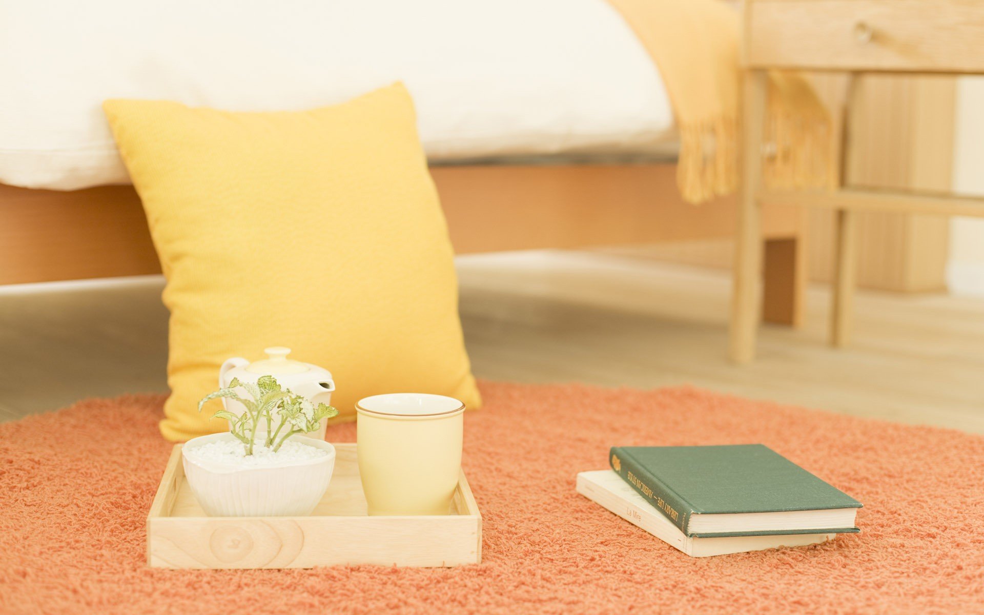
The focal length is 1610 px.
The actual distance between the paperback book seen at (670,532) and the yellow pillow seen at (298,246) is close to 53 centimeters.
The green hardcover book seen at (735,491) lies at roughly 138 centimeters from the camera.
The camera's distance to the yellow pillow seen at (298,246) is greater than its distance to the white ceramic bowl seen at (258,483) by 40 centimeters.
The Euclidean distance from the spot at pixel (409,486) to the green hardcover book seen at (735,491) measures 28 centimeters.
Straight-line distance, the wooden tray seen at (309,532) to the white ceramic bowl seen at (258,483): 6 centimeters.
distance from the spot at pixel (67,167) to the spot at pixel (795,49) is roughly 99 centimeters
